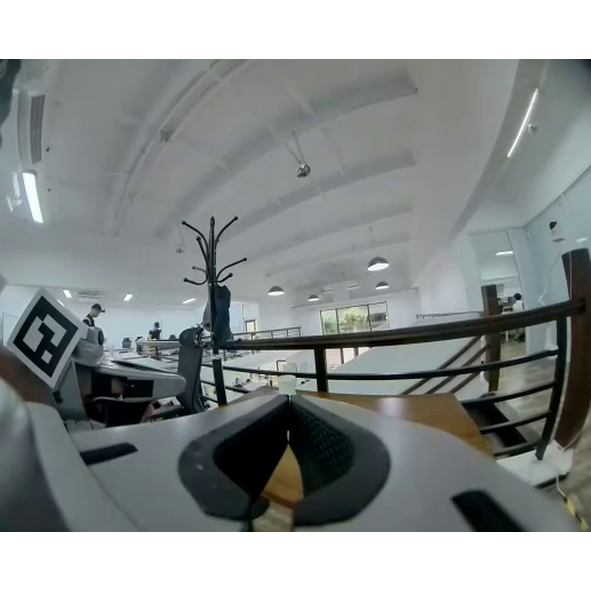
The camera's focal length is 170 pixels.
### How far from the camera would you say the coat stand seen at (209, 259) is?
Roughly 0.85 meters.

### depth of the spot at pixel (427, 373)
The depth is 0.67 meters.

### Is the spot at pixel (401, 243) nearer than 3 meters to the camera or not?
no

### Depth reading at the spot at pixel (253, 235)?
Its depth is about 4.37 meters.

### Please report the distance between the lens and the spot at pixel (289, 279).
About 5.66 meters from the camera.

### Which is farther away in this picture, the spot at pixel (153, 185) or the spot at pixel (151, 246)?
It's the spot at pixel (151, 246).

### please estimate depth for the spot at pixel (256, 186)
That's 2.96 meters.

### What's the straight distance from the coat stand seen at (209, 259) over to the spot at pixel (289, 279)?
About 4.83 meters apart.

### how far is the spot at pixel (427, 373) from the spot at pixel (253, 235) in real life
Just about 4.54 meters.

